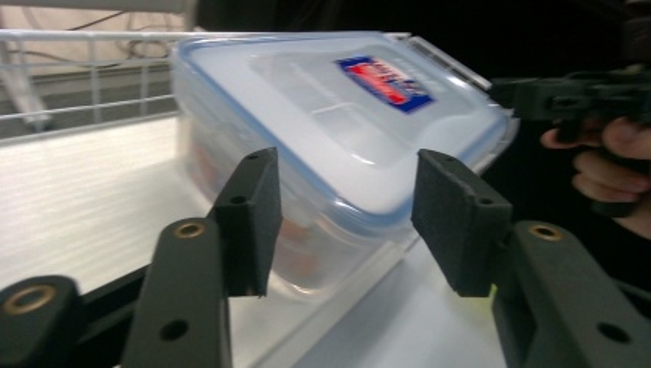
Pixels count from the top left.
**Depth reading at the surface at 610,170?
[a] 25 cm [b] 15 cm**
[a]

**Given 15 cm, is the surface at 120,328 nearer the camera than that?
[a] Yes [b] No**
[a]

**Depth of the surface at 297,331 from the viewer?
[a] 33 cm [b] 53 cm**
[a]

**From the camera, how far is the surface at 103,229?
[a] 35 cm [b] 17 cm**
[a]

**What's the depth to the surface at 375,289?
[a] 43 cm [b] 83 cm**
[a]

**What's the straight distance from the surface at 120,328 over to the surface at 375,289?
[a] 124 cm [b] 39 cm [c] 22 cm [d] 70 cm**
[b]

